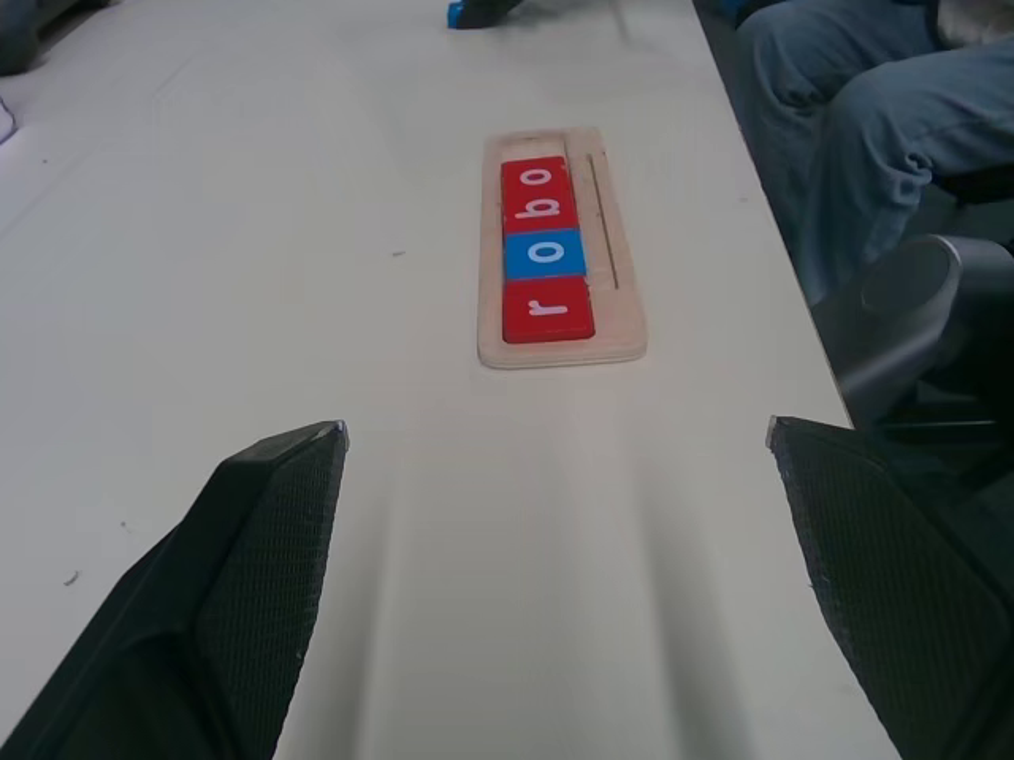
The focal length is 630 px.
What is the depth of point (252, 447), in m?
0.087
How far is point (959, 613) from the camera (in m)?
0.062
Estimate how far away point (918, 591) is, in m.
0.068
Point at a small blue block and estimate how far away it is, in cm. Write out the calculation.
Location: (533, 254)
Edges: (505, 257), (582, 251)
Apparent span = sqrt((582 - 505)^2 + (257 - 251)^2) = 77 px
True span: about 2.9 cm
Distance = focal length * true span / apparent span = 630 * 2.9 / 77 = 23.7 cm
